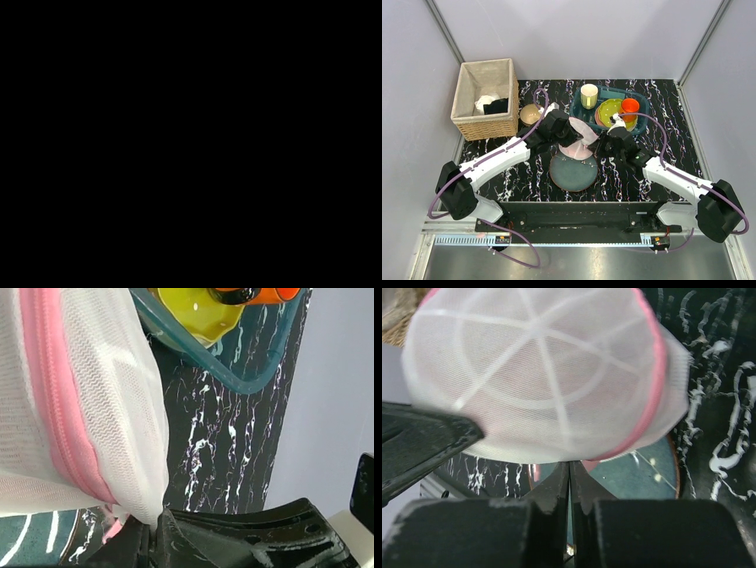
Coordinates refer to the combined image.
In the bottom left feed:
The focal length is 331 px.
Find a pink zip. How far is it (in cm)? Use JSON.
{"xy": [57, 417], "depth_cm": 9.8}
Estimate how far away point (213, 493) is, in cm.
53.3
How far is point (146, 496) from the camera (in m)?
0.116
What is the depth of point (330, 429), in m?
0.631
